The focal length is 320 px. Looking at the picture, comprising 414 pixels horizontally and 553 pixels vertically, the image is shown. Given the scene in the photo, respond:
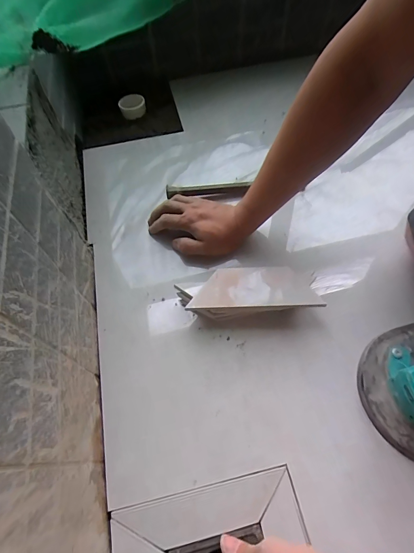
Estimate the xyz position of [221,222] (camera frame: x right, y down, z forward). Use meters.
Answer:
(0.022, -0.081, 0.474)

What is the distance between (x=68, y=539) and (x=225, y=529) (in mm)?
164

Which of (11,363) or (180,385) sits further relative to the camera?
(180,385)

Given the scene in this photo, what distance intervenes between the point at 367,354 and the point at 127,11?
64.1 cm

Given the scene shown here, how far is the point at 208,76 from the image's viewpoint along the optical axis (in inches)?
27.66

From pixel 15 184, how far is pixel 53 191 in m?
0.141

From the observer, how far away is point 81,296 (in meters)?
0.426

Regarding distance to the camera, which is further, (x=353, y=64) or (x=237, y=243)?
(x=237, y=243)

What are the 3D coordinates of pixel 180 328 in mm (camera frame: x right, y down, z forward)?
(-37, 72, 446)

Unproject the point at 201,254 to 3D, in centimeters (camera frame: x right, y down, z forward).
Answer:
(-0.9, -3.3, 49.0)

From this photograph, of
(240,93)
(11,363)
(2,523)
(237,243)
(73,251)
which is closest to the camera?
(2,523)

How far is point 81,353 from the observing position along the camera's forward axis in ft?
1.241

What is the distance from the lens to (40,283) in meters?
0.310

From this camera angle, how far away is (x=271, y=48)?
745mm

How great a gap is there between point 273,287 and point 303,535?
0.867 feet

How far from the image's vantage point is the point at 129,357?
0.425 m

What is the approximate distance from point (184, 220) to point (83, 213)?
193 millimetres

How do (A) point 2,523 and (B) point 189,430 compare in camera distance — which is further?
(B) point 189,430

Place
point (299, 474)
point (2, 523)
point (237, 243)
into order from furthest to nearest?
point (237, 243) > point (299, 474) > point (2, 523)

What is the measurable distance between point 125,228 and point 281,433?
0.612 meters

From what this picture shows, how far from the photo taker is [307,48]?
80.1cm

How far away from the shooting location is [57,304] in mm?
341

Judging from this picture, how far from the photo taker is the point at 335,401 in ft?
1.337
